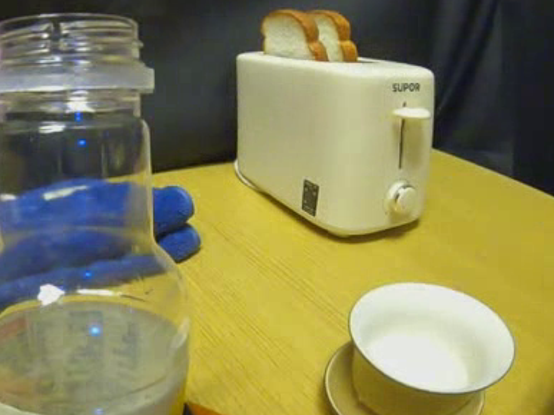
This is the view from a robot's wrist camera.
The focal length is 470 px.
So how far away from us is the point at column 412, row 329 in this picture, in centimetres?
22.8
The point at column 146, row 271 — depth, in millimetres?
92
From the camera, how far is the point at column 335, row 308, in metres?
0.304
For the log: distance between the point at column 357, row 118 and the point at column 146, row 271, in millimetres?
301
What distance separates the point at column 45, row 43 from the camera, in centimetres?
7.3
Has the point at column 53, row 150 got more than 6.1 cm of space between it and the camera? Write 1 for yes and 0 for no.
1
